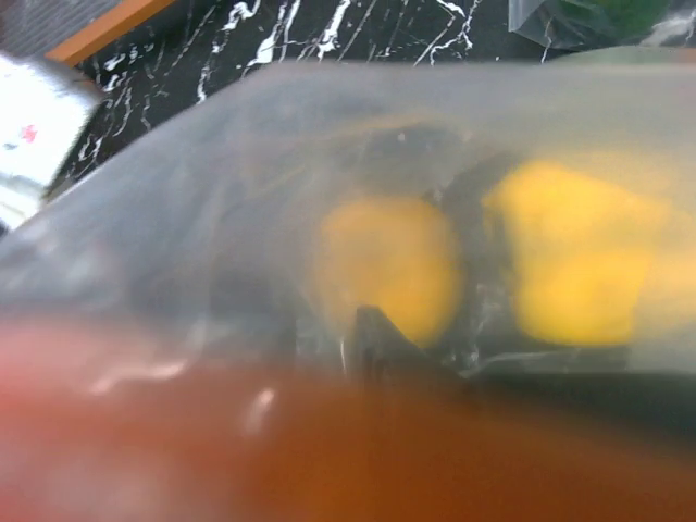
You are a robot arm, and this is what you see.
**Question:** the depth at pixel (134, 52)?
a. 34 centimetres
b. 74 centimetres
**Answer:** a.

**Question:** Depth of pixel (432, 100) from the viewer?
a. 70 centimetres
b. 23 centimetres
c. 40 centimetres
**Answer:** b.

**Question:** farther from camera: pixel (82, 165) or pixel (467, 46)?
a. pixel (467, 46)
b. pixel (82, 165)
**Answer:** b.

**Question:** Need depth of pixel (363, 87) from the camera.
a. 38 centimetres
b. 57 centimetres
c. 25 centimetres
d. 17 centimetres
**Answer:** c.

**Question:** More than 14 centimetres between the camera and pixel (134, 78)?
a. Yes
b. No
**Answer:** a.

